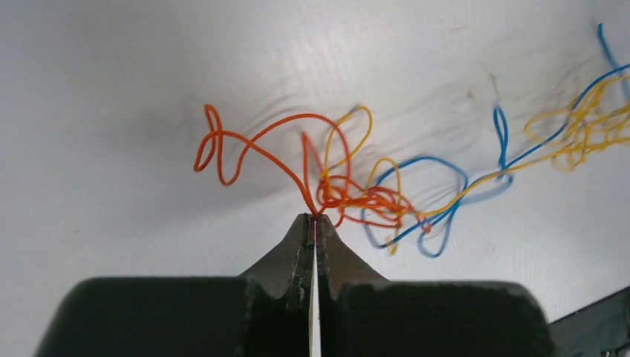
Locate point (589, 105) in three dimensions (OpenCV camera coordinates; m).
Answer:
(0.179, -0.047, 0.210)

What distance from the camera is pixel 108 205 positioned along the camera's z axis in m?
0.164

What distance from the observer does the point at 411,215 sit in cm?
20.9

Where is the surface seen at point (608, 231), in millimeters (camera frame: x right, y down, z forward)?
(238, 43, 262)

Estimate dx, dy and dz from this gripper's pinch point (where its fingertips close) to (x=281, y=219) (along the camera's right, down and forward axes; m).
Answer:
(-0.018, 0.004, 0.040)

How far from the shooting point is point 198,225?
0.179 metres

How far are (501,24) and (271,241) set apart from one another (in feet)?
0.576

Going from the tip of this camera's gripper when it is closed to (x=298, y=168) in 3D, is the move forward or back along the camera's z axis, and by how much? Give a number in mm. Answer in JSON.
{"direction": "forward", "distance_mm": 30}

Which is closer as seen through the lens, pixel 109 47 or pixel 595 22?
pixel 109 47

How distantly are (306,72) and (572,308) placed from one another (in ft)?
1.043

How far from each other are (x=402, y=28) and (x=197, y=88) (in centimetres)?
10.5

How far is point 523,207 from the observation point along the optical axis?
23.0cm

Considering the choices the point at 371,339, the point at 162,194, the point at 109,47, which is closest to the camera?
the point at 371,339

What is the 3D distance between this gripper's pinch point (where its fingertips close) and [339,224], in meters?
0.053

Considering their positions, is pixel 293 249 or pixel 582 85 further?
pixel 582 85

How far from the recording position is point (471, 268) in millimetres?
240

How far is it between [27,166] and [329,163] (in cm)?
14.3

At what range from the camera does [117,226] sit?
169mm

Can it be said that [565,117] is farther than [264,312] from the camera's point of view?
Yes

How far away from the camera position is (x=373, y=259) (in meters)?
0.215

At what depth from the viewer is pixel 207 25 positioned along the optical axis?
0.478ft

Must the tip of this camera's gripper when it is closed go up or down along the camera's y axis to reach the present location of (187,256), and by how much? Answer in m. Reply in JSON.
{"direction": "down", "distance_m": 0.025}

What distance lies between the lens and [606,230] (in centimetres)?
26.1

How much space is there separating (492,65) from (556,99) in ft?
0.182

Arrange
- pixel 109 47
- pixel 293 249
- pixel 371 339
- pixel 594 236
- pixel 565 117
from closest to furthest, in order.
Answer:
pixel 371 339, pixel 293 249, pixel 109 47, pixel 565 117, pixel 594 236

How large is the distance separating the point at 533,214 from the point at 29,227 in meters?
0.306

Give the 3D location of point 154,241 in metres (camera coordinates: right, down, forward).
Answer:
(-0.086, 0.034, 0.177)
